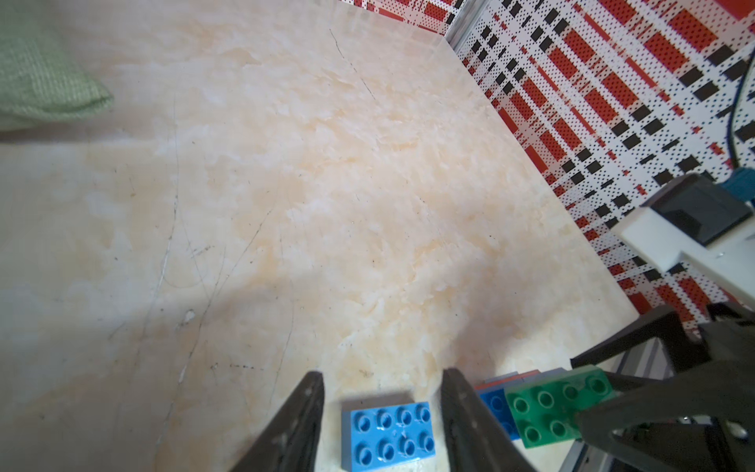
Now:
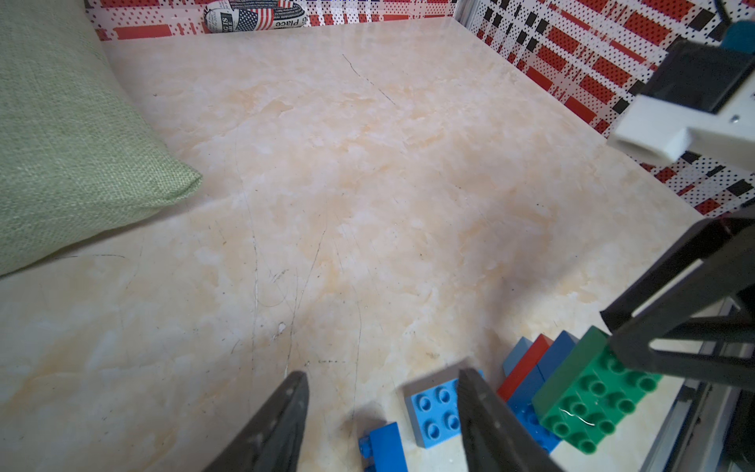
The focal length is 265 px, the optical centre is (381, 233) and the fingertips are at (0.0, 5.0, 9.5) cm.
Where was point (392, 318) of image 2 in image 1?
[329, 326]
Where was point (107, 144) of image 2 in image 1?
out of view
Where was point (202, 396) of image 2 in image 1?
[45, 394]
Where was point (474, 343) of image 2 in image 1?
[411, 365]
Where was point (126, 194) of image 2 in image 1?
out of view
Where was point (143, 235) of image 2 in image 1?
[7, 156]
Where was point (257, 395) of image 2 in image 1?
[135, 401]
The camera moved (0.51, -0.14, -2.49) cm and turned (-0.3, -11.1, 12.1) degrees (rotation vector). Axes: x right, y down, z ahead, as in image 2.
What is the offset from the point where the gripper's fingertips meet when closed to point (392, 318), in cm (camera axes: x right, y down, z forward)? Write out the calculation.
In image 1: (329, 326)
Lens distortion: small
Corrected for the turn = (329, 326) rotated by (0.3, 11.1, -12.1) degrees = (401, 327)
Shift in x = 401 - 392 = 9 px, too small to triangulate
Depth by eye ~ 24.2 cm
Right of the camera ~ 1.0 cm
Down from the camera ~ 7.3 cm
From the fingertips = (right, down, depth) - fingertips = (1.0, 7.3, 24.2) - (0.0, 5.0, 9.5) = (1.0, 2.3, 14.7) cm
Between the fingers? no
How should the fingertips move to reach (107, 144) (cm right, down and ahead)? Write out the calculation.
In image 1: out of view, so can't triangulate
Depth by eye ~ 15.3 cm
Right of the camera ~ -15.9 cm
Down from the camera ~ -4.8 cm
From the fingertips = (right, down, depth) - fingertips = (-15.9, -4.8, 15.3) - (0.0, 5.0, 9.5) = (-15.9, -9.8, 5.8) cm
Between the fingers? no
